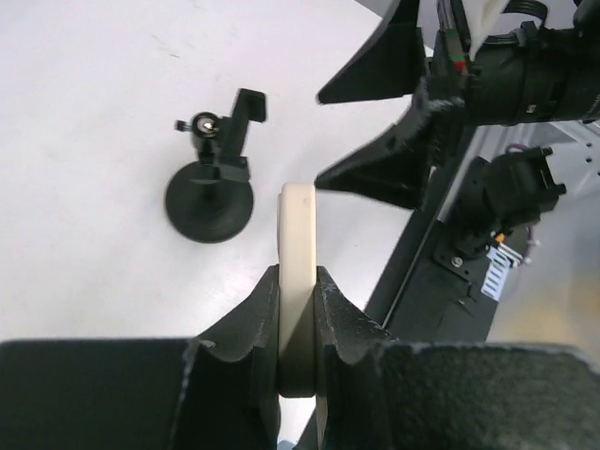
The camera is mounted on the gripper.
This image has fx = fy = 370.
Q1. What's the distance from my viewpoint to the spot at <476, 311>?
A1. Approximately 0.503 meters

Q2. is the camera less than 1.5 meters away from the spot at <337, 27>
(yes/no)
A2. Yes

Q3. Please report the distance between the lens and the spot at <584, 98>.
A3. Approximately 0.221 meters

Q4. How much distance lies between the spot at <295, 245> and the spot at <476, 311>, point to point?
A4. Approximately 0.463 meters

